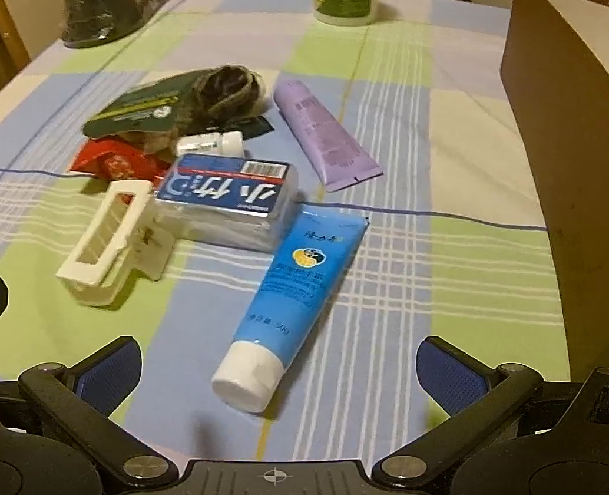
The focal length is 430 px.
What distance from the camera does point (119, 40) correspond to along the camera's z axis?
0.489 m

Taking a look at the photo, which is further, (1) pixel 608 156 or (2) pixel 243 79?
(2) pixel 243 79

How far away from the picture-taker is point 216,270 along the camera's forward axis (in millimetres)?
257

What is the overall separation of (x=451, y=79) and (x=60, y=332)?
0.398 meters

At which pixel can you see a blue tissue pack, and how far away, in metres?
(228, 198), 0.255 metres

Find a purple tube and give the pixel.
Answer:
(326, 133)

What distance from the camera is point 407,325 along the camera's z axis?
229 millimetres

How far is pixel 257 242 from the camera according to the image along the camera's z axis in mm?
261

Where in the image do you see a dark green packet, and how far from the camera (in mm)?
(141,103), 319 mm

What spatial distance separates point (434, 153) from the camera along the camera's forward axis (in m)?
0.323

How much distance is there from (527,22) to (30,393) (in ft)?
1.335

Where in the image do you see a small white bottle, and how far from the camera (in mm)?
(211, 145), 298 mm

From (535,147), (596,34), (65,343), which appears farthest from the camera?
(596,34)

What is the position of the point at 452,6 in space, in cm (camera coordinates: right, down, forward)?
(21.8, -34.2, 53.9)

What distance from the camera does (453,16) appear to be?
1.678ft

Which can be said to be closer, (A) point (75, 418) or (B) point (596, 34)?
(A) point (75, 418)

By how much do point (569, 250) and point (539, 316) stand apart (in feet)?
0.141

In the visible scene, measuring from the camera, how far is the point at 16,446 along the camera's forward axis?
53 millimetres

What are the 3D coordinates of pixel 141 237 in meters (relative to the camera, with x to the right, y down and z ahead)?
(-0.094, -0.005, 0.244)

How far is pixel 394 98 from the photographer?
1.228 ft

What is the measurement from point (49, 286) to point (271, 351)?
6.23 inches

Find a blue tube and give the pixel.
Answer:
[293,292]
